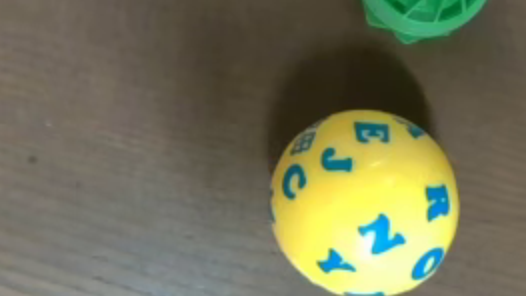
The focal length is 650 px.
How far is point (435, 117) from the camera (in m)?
0.27
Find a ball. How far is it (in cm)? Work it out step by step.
Pixel: (365, 201)
Edges: (271, 205), (459, 205)
Apparent span = 459 - 271 = 188 px
Physical span ≈ 6.2 cm
Distance from the camera = focal length * physical span / apparent span = 650 * 6.2 / 188 = 21.4 cm
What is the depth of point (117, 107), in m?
0.26
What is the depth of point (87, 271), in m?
0.26
